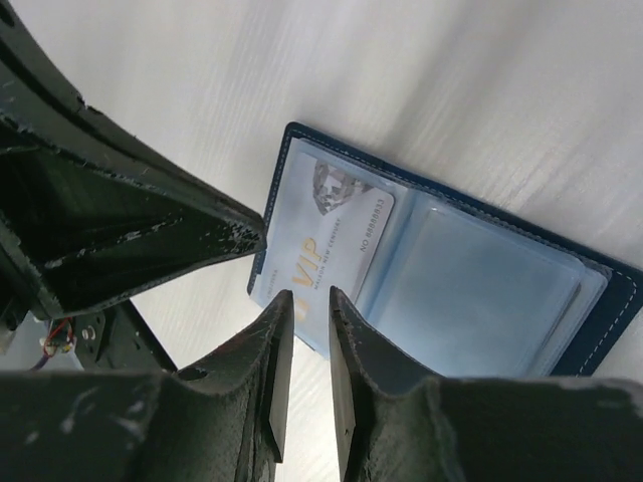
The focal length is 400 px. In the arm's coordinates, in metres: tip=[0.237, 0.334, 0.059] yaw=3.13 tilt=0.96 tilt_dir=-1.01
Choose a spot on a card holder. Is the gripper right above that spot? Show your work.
Card holder: at (478, 291)
Where the gripper would land: (362, 281)
Error right in the picture ~ 0.051 m
Error up in the picture ~ 0.004 m
Picture right, in the arm's axes = (cos(yaw), sin(yaw)) = (cos(3.13), sin(3.13)) = (-1.000, 0.012)
Picture up, in the arm's axes = (-sin(yaw), cos(yaw)) = (-0.012, -1.000)
Move = error right * picture right + error up * picture up = 0.051 * (-1.000, 0.012) + 0.004 * (-0.012, -1.000) = (-0.051, -0.003) m
Target = tip + move = (0.237, 0.334) + (-0.051, -0.003) = (0.186, 0.331) m
Distance to move = sqrt((-0.051)**2 + (-0.003)**2) = 0.051 m
Lined up (within 0.02 m)? 0.051 >= 0.02, so no
